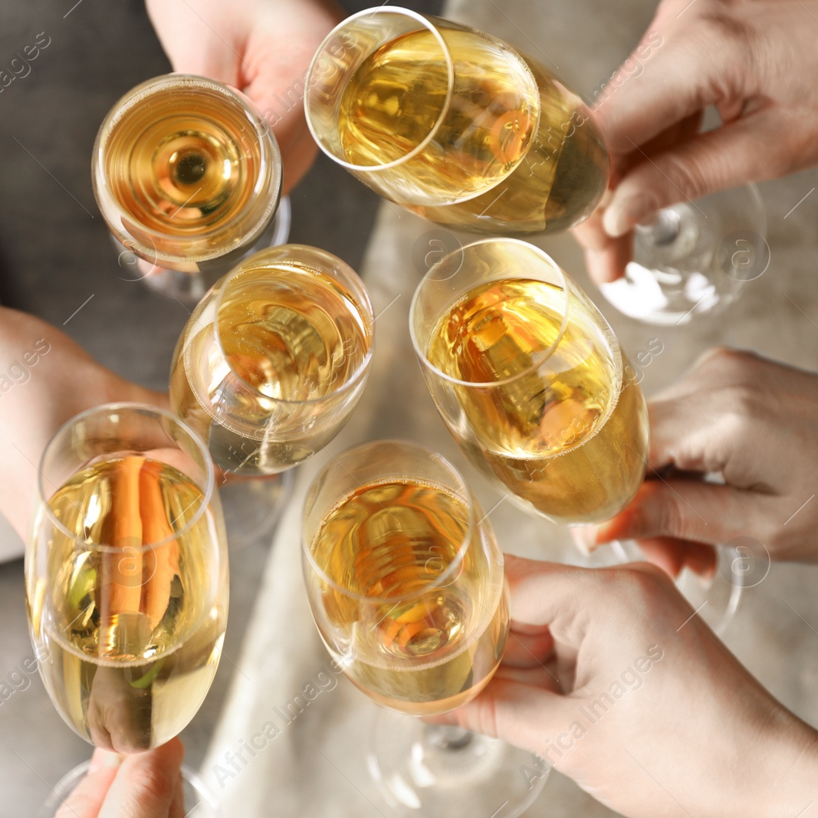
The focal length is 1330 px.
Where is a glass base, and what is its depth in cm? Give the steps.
Pixel: (198, 280)
Edge pixels: (145, 284), (292, 225)
Span in pixels = sqrt((292 - 145)^2 + (284 - 225)^2) = 158 px
Real span ≈ 6.5 cm
Distance = focal length * real span / span in pixels = 1330 * 6.5 / 158 = 54.7 cm
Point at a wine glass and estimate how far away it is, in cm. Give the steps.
Pixel: (540, 394)
Edge pixels: (448, 254), (720, 629)
Span in pixels = sqrt((720 - 448)^2 + (629 - 254)^2) = 463 px
Real span ≈ 14.7 cm
Distance = focal length * real span / span in pixels = 1330 * 14.7 / 463 = 42.2 cm
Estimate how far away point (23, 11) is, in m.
0.581
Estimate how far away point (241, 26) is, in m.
0.509
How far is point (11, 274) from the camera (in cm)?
55.2
